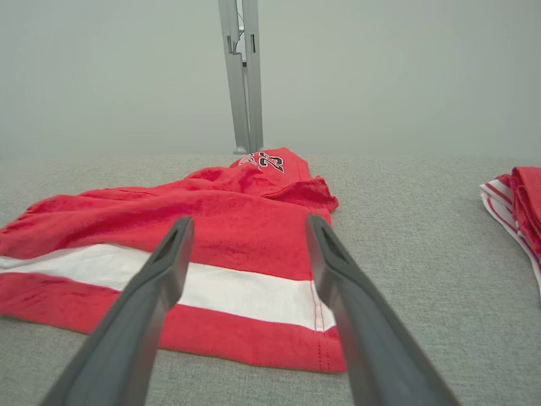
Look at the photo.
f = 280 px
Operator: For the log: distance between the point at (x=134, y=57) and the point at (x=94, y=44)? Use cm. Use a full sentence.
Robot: A straight line from the point at (x=134, y=57) to the point at (x=94, y=44) would be 10.7 cm long.
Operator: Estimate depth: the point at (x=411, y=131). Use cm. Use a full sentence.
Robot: Looking through the camera, the point at (x=411, y=131) is about 68.4 cm away.
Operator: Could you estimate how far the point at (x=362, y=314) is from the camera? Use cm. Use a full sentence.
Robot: The estimated depth of the point at (x=362, y=314) from the camera is 7.3 cm.
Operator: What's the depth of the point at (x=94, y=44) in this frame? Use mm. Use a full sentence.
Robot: The point at (x=94, y=44) lies at roughly 631 mm from the camera.
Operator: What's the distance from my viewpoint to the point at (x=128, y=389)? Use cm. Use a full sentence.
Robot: The range from the camera to the point at (x=128, y=389) is 5.2 cm.
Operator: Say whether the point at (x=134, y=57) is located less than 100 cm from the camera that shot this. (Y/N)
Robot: Y
